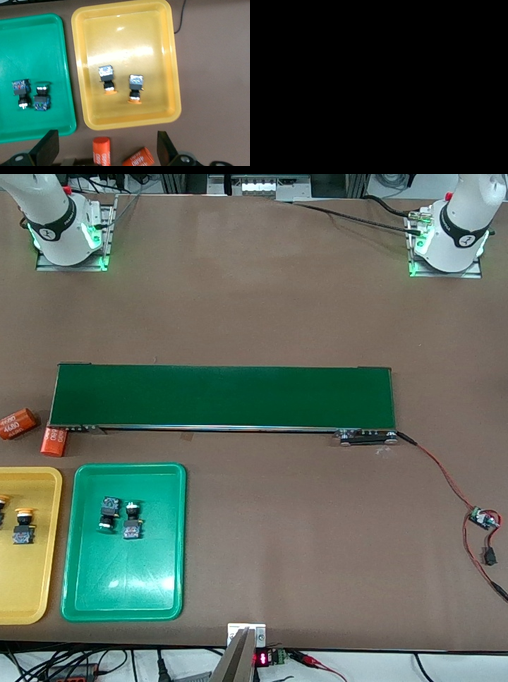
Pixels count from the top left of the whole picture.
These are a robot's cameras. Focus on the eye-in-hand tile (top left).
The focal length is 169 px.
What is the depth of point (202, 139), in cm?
47.9
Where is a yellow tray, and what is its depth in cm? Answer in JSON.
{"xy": [124, 21], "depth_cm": 47.0}
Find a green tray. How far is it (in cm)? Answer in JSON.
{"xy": [24, 39], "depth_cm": 47.6}
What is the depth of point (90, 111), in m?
0.473
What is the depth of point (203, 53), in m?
0.471
